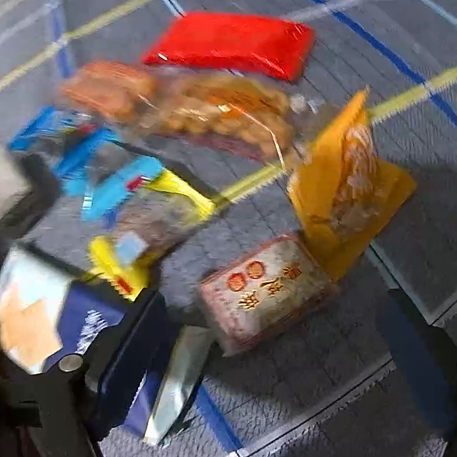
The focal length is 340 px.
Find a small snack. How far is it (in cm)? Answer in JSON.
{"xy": [252, 300], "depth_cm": 12.2}
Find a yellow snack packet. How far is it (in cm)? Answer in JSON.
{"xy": [344, 193], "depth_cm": 13.3}
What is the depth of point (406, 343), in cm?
8.2
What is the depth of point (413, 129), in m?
0.186
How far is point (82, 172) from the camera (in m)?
0.158
